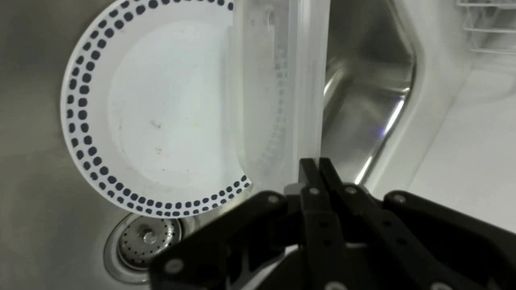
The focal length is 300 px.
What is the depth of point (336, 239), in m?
0.090
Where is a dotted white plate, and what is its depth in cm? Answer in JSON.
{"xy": [146, 114], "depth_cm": 31.5}
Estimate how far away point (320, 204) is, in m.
0.117
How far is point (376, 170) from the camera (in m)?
0.408
